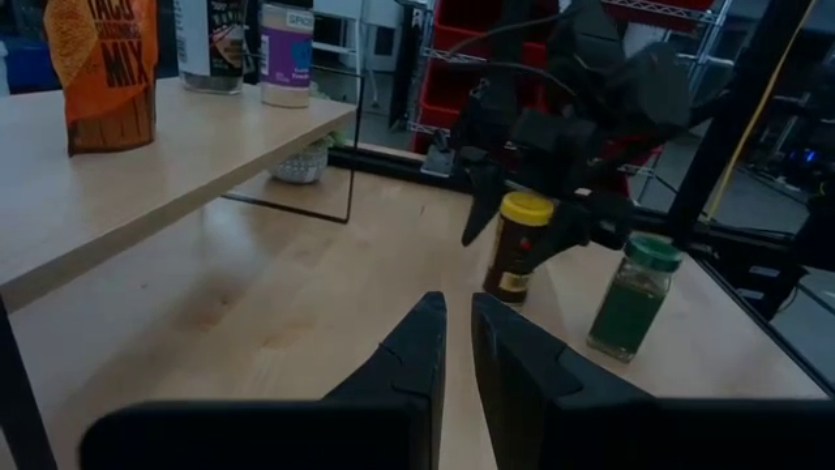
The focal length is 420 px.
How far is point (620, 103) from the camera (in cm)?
36.6
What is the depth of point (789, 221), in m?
3.207
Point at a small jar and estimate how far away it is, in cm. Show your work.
Pixel: (642, 281)
Edge pixels: (610, 354), (660, 239)
Size in the image = sqrt((660 - 610)^2 + (354 - 239)^2) = 125 px
Actual size ≈ 11.2 cm
Distance = focal length * actual size / size in the image = 420 * 11.2 / 125 = 37.6 cm
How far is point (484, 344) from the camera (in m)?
0.090
